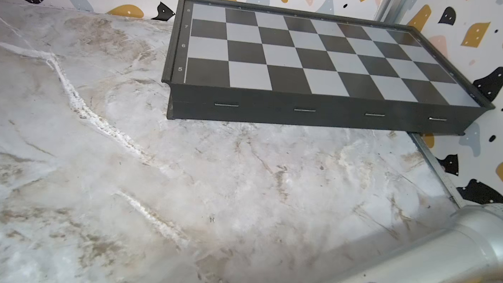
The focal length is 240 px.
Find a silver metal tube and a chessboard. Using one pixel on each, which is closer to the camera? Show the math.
Silver metal tube: at (483, 248), depth ≈ 15.3 cm
Chessboard: at (268, 64), depth ≈ 24.7 cm
Comparison: 15.3 < 24.7
Closer to the camera: silver metal tube
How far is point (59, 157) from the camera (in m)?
0.193
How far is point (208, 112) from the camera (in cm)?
23.4
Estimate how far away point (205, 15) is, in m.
0.290
